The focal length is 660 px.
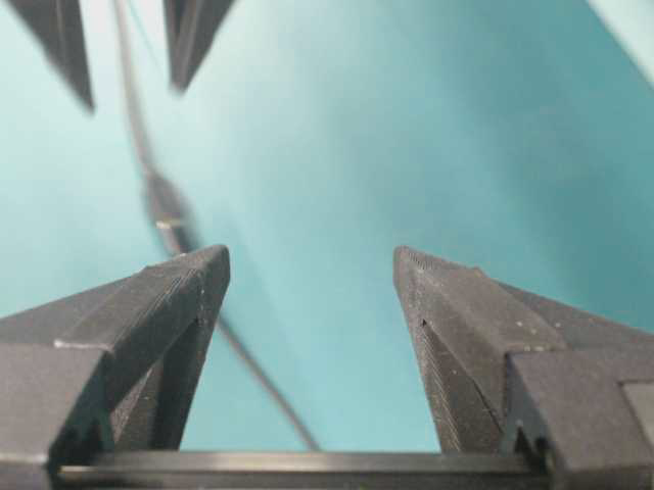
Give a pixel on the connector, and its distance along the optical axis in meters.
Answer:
[165,208], 0.389 meters

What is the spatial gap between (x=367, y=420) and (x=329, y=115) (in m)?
0.197

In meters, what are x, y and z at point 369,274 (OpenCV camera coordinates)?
(0.027, 0.012, 0.391)

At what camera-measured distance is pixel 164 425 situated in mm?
119

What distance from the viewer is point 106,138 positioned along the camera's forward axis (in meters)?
0.403

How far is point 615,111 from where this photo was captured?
46.7cm

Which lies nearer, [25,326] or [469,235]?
[25,326]

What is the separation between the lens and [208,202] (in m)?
0.395

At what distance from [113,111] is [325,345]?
0.196m

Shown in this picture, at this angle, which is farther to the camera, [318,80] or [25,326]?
[318,80]

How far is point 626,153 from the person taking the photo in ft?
1.484

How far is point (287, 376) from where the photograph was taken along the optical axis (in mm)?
358

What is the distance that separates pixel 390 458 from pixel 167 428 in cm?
6.3

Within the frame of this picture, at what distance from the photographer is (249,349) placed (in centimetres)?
36.2

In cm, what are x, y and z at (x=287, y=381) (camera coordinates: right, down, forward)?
(-1.9, 6.8, 35.7)

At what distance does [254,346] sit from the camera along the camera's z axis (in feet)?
1.190

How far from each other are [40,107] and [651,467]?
413mm

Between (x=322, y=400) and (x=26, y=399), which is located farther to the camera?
(x=322, y=400)
